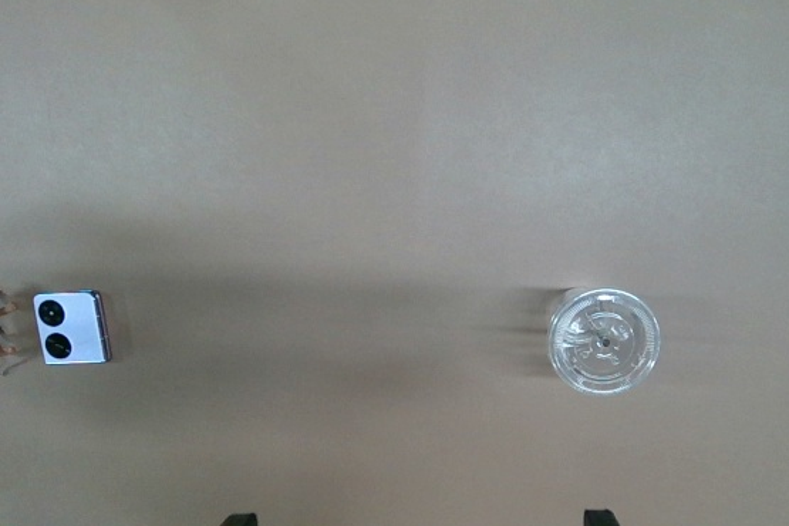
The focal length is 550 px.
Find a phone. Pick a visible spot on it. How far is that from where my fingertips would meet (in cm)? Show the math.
Where the fingertips would meet: pixel (422, 521), depth ≈ 16.4 cm
Phone: pixel (71, 327), depth ≈ 64.1 cm
Forward = object depth - fingertip depth = 64.1 - 16.4 = 47.7 cm
Right of the fingertips ≈ -44.4 cm
Down from the fingertips ≈ -5.2 cm
Total distance = sqrt(forward^2 + right^2 + down^2) = sqrt(47.7^2 + (-44.4)^2 + (-5.2)^2) = 65.4 cm
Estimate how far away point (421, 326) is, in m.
0.64
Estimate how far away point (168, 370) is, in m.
0.67
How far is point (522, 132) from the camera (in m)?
0.59
